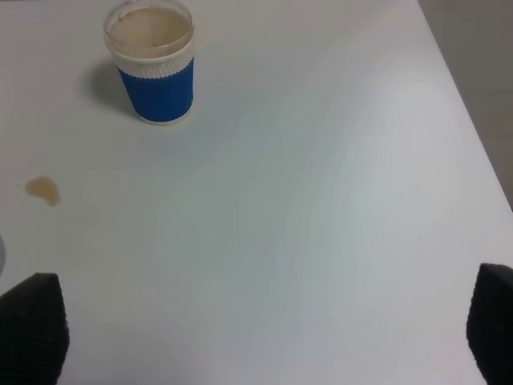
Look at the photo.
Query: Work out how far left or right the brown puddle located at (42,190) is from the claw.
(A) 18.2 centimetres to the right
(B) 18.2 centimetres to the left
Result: (B)
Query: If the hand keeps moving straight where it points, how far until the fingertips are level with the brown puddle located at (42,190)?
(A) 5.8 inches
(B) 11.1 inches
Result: (B)
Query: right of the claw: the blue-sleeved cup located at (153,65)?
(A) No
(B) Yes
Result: (A)
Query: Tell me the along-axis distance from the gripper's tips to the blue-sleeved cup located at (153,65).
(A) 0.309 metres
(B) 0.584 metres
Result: (A)
